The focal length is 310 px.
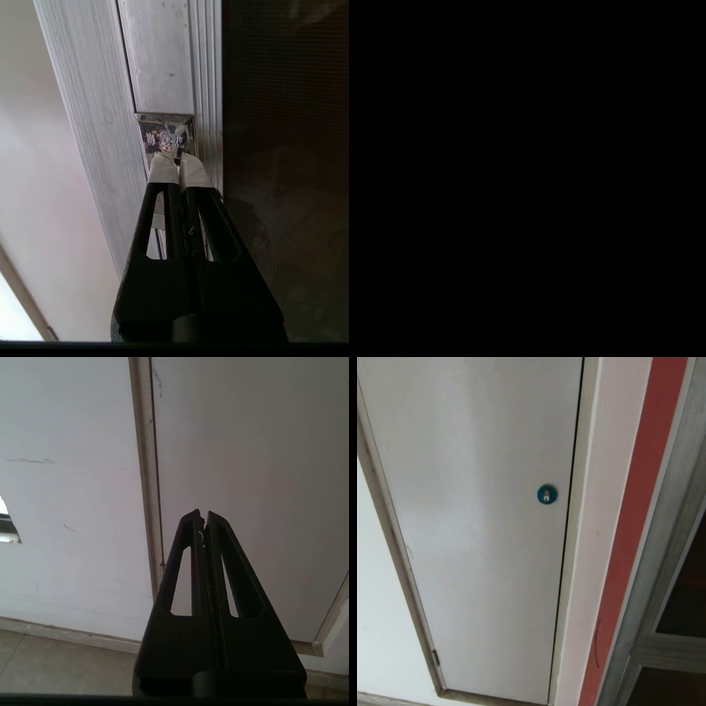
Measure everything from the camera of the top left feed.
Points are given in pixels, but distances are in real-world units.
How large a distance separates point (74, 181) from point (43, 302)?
24.63 inches

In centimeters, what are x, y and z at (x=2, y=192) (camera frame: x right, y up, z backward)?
(-38.1, -4.0, -66.6)

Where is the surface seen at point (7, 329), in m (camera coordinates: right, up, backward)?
(-0.696, -0.647, -1.253)

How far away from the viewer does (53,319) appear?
1.009 metres

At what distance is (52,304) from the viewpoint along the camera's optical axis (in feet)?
3.063

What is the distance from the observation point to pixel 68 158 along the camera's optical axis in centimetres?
50.4

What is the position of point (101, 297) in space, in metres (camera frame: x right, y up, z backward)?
(-0.178, -0.301, -0.754)

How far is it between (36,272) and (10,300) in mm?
257

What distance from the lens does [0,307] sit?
1.098 m

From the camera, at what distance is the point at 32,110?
1.545 ft

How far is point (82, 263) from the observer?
0.697 meters

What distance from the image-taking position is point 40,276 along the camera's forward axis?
846mm

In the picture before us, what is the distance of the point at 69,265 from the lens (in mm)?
727

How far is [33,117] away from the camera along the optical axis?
18.93 inches

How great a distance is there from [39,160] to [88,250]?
225mm
